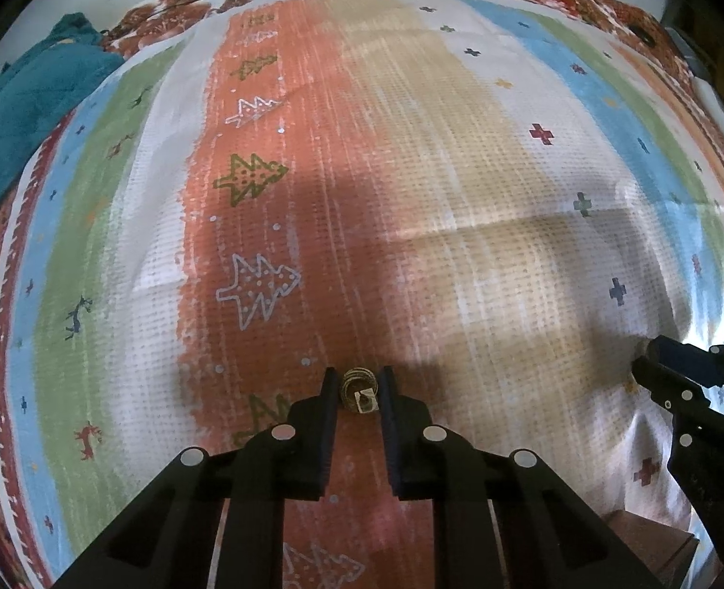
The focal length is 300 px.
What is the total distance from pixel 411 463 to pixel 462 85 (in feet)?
0.767

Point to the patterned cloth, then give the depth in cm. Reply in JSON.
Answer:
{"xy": [450, 180], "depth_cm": 14.8}

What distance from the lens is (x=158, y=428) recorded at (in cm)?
11.1

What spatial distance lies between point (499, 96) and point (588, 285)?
0.489ft

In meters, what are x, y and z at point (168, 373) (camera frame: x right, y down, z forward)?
(-0.094, 0.037, 0.119)

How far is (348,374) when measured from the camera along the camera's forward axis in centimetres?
11.9

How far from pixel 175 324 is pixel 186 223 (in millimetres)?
58

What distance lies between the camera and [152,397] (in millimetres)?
116

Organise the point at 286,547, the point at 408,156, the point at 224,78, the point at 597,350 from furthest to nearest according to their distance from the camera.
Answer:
the point at 224,78
the point at 408,156
the point at 597,350
the point at 286,547

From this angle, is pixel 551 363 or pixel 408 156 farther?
pixel 408 156

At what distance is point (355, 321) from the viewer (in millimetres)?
127

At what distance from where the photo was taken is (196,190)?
150 mm

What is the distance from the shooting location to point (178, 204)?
14.8cm

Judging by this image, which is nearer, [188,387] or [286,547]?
[286,547]

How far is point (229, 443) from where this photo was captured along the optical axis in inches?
4.31

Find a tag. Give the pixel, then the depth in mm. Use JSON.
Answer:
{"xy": [360, 395], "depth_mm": 115}

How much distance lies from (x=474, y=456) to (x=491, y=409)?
5.5 centimetres

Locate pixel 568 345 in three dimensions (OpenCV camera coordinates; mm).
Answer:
(102, 24, 120)

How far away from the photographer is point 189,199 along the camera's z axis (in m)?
0.149
